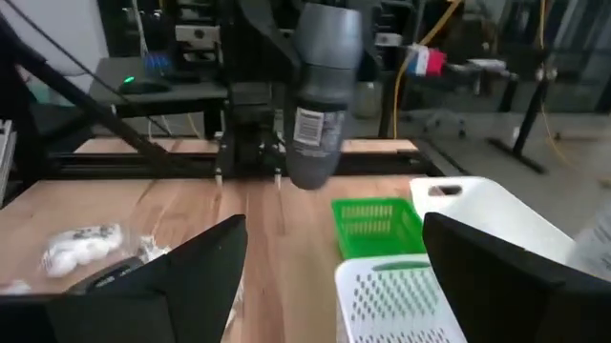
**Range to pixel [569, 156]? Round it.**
About 297cm.

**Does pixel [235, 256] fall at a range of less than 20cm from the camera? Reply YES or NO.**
YES.

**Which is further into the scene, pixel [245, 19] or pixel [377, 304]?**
Pixel [377, 304].

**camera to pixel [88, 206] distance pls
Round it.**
About 48cm.

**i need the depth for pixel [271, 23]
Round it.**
About 19cm.

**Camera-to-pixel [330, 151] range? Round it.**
About 18cm.

